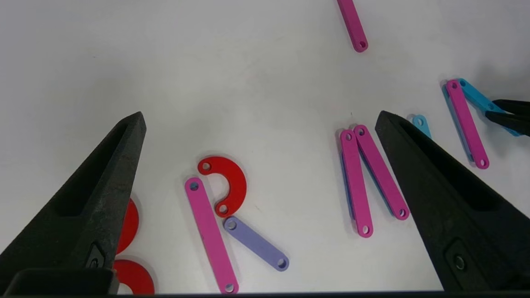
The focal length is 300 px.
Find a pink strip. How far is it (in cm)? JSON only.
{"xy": [453, 86], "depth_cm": 42.2}
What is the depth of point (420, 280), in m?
0.37
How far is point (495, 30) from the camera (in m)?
0.47
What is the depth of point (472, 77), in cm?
43.9
